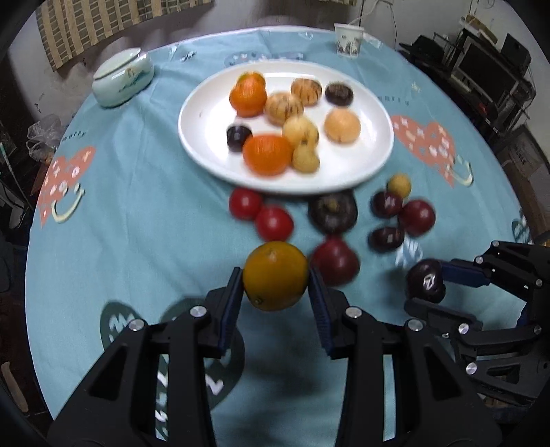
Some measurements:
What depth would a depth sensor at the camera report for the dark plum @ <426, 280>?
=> 11.5cm
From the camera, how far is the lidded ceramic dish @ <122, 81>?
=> 23.7cm
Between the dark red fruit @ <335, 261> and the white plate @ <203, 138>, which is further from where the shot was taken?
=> the white plate
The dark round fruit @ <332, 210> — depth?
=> 17.5cm
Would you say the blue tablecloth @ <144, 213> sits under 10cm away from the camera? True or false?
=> false
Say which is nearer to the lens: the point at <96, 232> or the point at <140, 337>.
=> the point at <140, 337>
